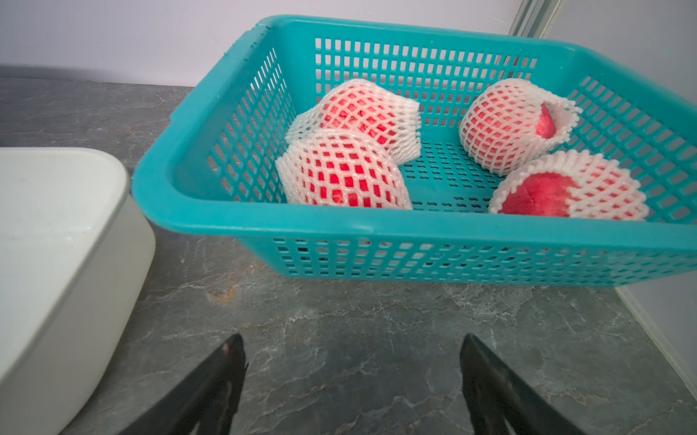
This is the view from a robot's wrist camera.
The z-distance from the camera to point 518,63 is 10.4 in.
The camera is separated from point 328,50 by 10.1 in.
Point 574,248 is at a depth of 3.7 in.
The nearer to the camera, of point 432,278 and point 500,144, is point 432,278.
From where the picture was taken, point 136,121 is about 11.8 in away.
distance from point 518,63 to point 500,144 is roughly 3.9 in
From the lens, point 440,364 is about 6.2 in away.
